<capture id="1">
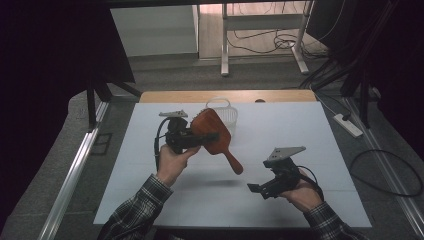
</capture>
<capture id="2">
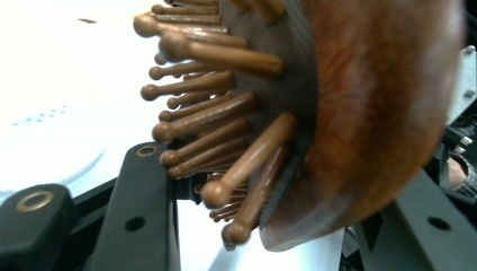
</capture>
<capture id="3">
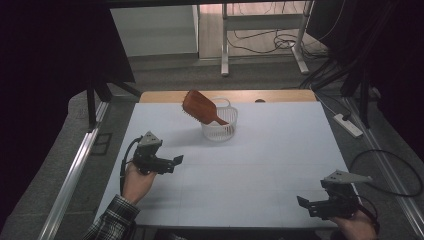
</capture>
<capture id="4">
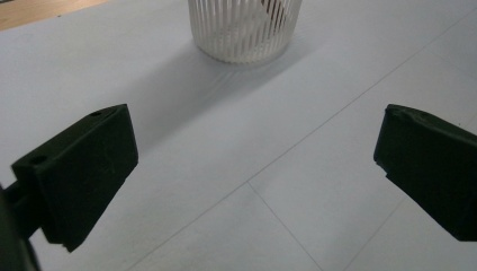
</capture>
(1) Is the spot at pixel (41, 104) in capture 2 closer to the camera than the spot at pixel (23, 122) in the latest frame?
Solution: No.
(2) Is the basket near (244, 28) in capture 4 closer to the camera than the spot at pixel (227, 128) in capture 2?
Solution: No.
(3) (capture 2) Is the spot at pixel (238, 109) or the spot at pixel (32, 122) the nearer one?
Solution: spot at pixel (238, 109)
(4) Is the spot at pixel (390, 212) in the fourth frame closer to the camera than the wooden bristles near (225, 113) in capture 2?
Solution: No.
